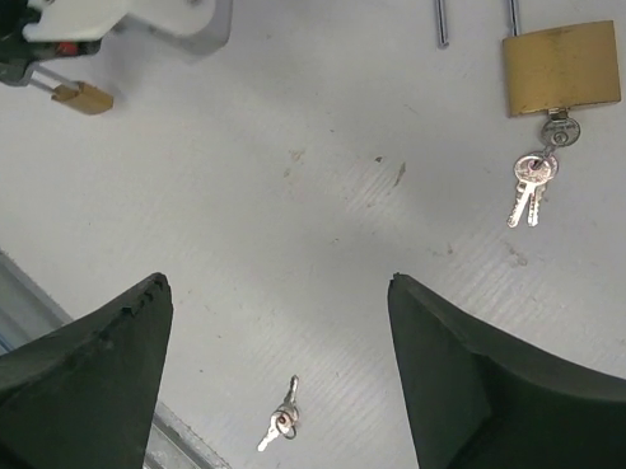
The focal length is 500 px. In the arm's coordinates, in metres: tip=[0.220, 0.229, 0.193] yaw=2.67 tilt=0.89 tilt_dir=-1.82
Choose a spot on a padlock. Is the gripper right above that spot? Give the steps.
Padlock: at (559, 69)
Where the gripper would land: (352, 247)
Offset right in the image ≈ 0.116 m
Offset up in the image ≈ 0.103 m
Image right, in the arm's axes = (cos(yaw), sin(yaw)) = (cos(2.67), sin(2.67)) = (-0.891, 0.454)
Image up, in the arm's axes = (-sin(yaw), cos(yaw)) = (-0.454, -0.891)
Move = offset right * image right + offset up * image up = 0.116 * (-0.891, 0.454) + 0.103 * (-0.454, -0.891) = (-0.150, -0.039) m
Goal = tip + move = (0.220, 0.229) + (-0.150, -0.039) = (0.070, 0.190) m
Length of the move = sqrt((-0.150)^2 + (-0.039)^2) = 0.155 m
Lined up (within 0.02 m)? 0.155 >= 0.02, so no
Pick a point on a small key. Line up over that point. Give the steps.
Small key: at (533, 170)
Where the gripper would land: (352, 247)
Offset right in the image ≈ 0.107 m
Offset up in the image ≈ 0.048 m
Image right, in the arm's axes = (cos(yaw), sin(yaw)) = (cos(2.67), sin(2.67)) = (-0.891, 0.454)
Image up, in the arm's axes = (-sin(yaw), cos(yaw)) = (-0.454, -0.891)
Move = offset right * image right + offset up * image up = 0.107 * (-0.891, 0.454) + 0.048 * (-0.454, -0.891) = (-0.117, 0.006) m
Goal = tip + move = (0.220, 0.229) + (-0.117, 0.006) = (0.103, 0.235) m
Length of the move = sqrt((-0.117)^2 + 0.006^2) = 0.117 m
Lined up to begin with (within 0.02 m)? 0.117 >= 0.02, so no
